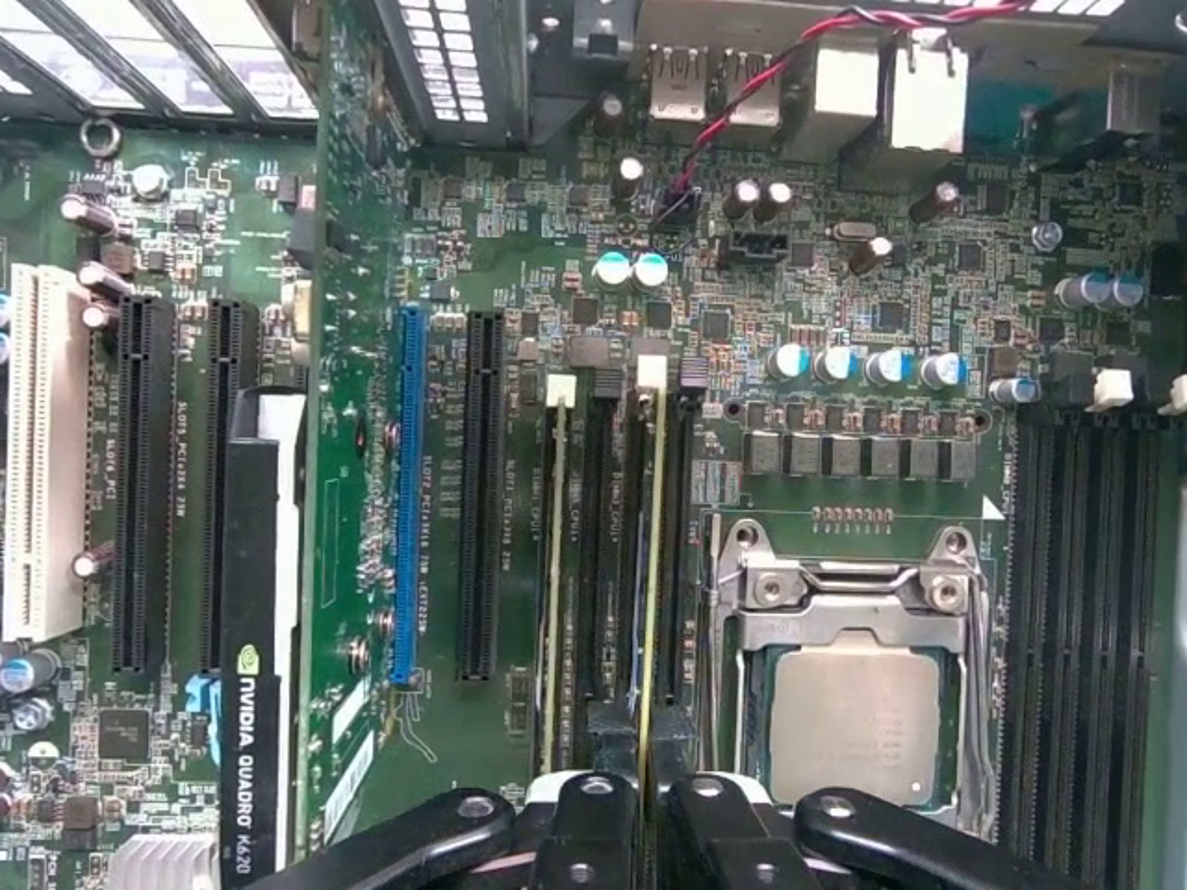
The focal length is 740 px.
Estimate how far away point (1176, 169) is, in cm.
19.6
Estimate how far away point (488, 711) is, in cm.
18.7
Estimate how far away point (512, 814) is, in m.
0.096
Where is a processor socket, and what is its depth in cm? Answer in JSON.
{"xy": [857, 712], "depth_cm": 18.5}
